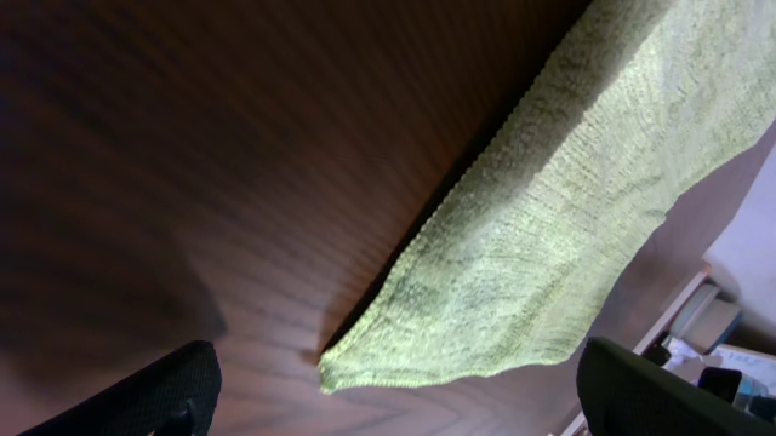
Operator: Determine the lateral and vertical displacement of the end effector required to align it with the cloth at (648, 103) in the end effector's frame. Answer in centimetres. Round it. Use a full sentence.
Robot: The sideways and vertical offset from the gripper's axis to the cloth at (648, 103) is 12 cm right and 4 cm up.
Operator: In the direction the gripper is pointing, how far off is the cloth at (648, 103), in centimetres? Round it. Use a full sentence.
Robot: Depth-wise, along the approach, the cloth at (648, 103) lies in front of the fingers by 12 cm.
